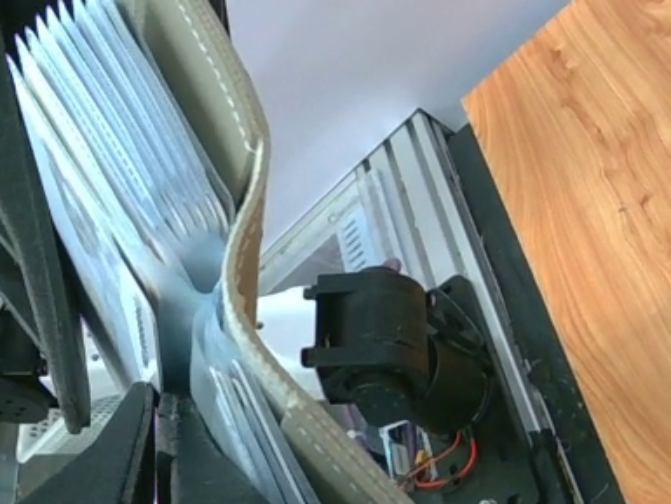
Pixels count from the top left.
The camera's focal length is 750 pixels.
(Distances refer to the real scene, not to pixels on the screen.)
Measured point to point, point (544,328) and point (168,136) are 0.465 meters apart.
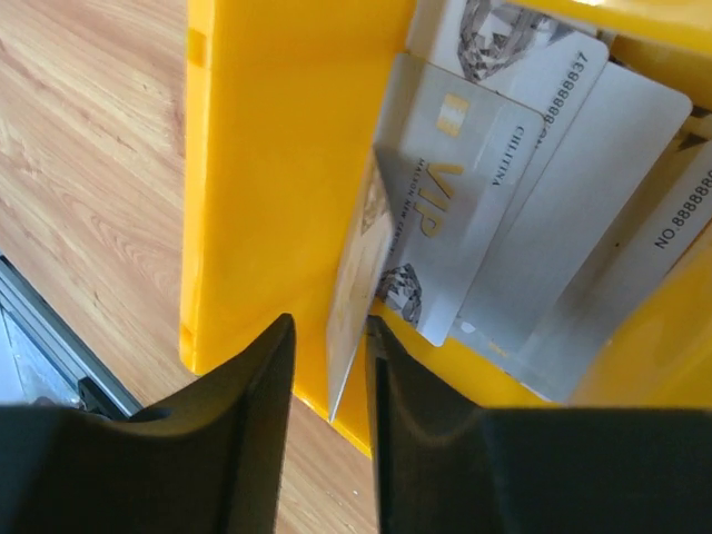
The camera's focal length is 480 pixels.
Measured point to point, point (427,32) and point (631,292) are 0.092 meters apart.
